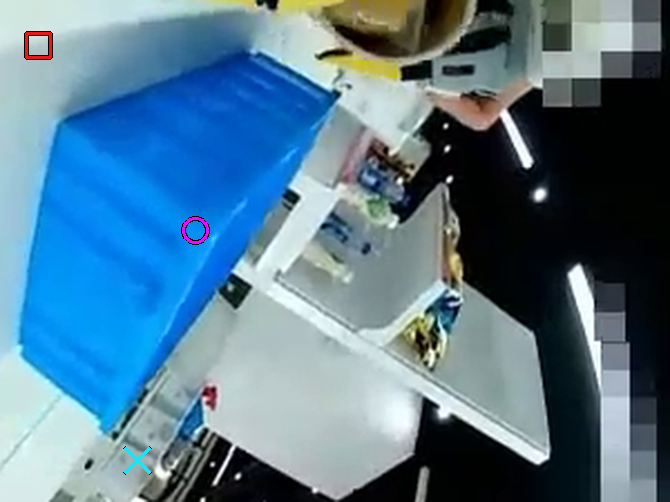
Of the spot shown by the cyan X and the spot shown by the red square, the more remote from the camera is the spot shown by the cyan X.
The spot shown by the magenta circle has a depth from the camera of 0.15 metres.
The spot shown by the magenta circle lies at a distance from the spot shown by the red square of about 0.08 metres.
